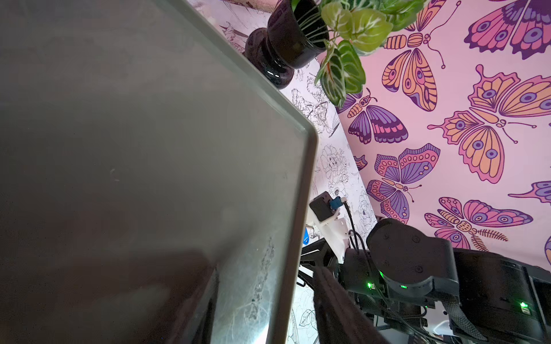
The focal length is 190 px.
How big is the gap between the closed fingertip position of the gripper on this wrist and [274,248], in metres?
0.03

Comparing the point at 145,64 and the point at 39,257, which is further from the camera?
the point at 145,64

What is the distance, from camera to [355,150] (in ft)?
2.31

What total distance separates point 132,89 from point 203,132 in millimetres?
38

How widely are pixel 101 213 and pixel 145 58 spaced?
0.07 metres

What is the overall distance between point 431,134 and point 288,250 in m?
0.63

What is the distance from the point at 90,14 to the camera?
90 mm

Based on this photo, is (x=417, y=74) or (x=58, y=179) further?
(x=417, y=74)

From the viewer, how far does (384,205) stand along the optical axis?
68.9cm

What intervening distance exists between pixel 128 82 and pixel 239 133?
63 millimetres

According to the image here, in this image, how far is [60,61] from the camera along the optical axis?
8.0 centimetres

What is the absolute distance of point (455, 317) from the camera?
175 millimetres

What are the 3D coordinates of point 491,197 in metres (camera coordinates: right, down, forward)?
(0.584, 0.070, 0.500)

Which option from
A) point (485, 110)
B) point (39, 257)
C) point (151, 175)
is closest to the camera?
point (39, 257)

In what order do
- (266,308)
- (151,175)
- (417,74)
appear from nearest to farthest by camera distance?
(151,175)
(266,308)
(417,74)

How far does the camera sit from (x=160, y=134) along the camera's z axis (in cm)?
9.9

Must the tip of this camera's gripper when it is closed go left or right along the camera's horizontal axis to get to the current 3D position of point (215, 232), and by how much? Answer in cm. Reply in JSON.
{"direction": "left", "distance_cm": 2.9}

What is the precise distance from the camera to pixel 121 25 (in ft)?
0.32

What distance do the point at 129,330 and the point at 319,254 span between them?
27.6 centimetres

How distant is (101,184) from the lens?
81mm

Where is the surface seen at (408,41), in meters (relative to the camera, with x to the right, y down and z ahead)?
(0.383, -0.324, 0.521)

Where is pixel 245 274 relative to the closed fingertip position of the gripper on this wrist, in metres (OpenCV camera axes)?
(-0.013, 0.008, 0.018)

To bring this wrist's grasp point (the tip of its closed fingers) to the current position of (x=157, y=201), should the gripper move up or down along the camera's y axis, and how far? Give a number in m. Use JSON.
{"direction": "up", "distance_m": 0.036}

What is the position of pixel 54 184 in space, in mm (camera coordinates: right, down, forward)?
(-80, 6, 72)

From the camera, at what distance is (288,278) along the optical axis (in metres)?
0.13

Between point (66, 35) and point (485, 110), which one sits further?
point (485, 110)

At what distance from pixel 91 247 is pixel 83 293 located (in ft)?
0.05
